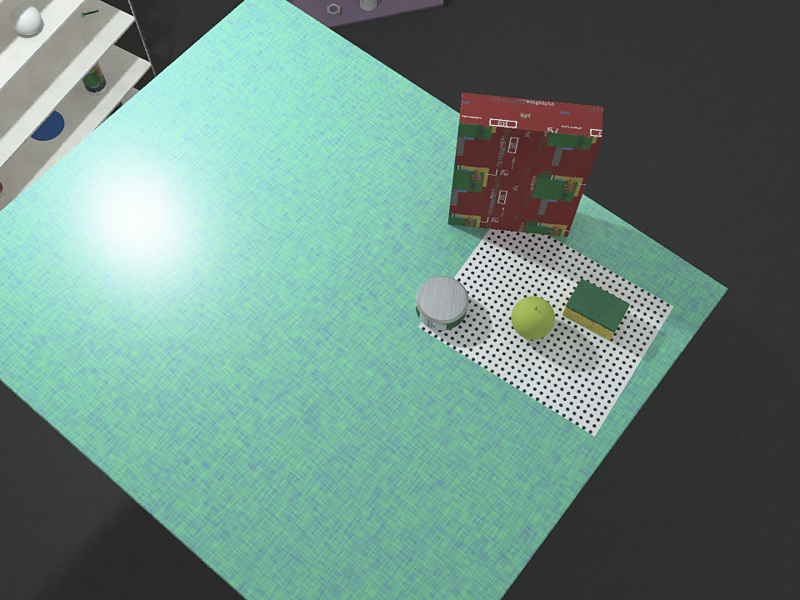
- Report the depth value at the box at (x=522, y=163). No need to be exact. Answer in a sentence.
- From where the picture was taken, the box at (x=522, y=163) is about 1.4 meters away.
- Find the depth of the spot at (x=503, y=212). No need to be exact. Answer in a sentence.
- The depth of the spot at (x=503, y=212) is 1.5 meters.
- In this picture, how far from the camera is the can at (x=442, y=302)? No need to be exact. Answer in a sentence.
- The range from the camera to the can at (x=442, y=302) is 1.5 meters.
